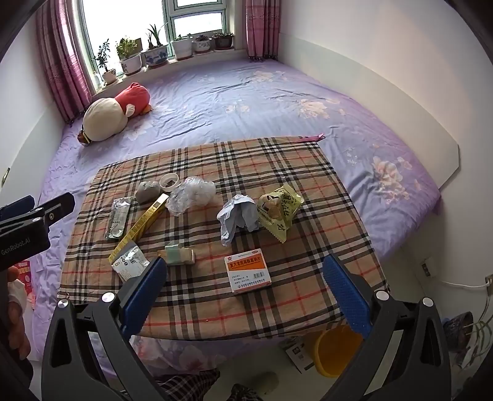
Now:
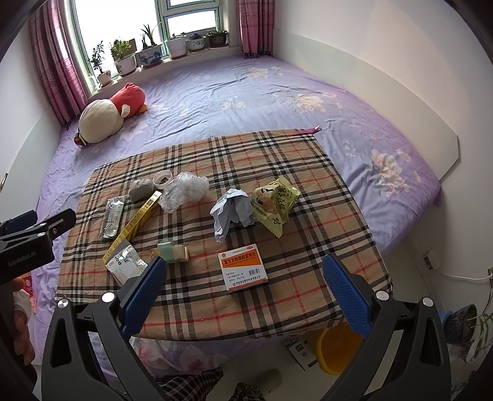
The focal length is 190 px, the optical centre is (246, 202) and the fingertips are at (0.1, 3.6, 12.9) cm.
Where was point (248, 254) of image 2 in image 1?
[253, 258]
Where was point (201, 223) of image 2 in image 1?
[207, 227]
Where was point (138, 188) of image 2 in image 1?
[145, 190]
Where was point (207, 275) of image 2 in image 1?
[213, 277]
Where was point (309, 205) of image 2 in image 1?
[311, 212]
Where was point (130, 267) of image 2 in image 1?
[136, 267]
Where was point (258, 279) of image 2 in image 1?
[262, 282]
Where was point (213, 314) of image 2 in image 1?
[218, 314]
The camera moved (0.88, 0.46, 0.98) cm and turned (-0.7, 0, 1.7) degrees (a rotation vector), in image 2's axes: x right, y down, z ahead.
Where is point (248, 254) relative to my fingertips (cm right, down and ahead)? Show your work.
In image 1: (253, 258)
Lens distortion: small
With the camera's turn undone = (253, 258) rotated by (0.7, 0, -1.7) degrees = (255, 255)
Disparity in x = 255 − 248 = 7 px, too small to triangulate
Estimated depth ≈ 22.7 cm
Right of the camera = (x − centre x) × depth ÷ focal length = (248 − 246) × 22.7 ÷ 190 = 0.2 cm
Down from the camera = (y − centre y) × depth ÷ focal length = (254 − 202) × 22.7 ÷ 190 = 6.2 cm
From the fingertips = (right, down, depth) − fingertips = (0.2, 6.2, 22.7) − (0.1, 3.6, 12.9) = (0.1, 2.6, 9.8) cm
Between the fingers? no
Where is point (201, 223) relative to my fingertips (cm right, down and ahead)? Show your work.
In image 1: (207, 227)
Lens distortion: small
With the camera's turn undone = (207, 227) rotated by (0.7, 0, -1.7) degrees = (208, 226)
Disparity in x = 208 − 201 = 7 px, too small to triangulate
Estimated depth ≈ 27.6 cm
Right of the camera = (x − centre x) × depth ÷ focal length = (201 − 246) × 27.6 ÷ 190 = -6.5 cm
Down from the camera = (y − centre y) × depth ÷ focal length = (223 − 202) × 27.6 ÷ 190 = 3.1 cm
From the fingertips = (right, down, depth) − fingertips = (-6.5, 3.1, 27.6) − (0.1, 3.6, 12.9) = (-6.6, -0.5, 14.7) cm
Between the fingers? no
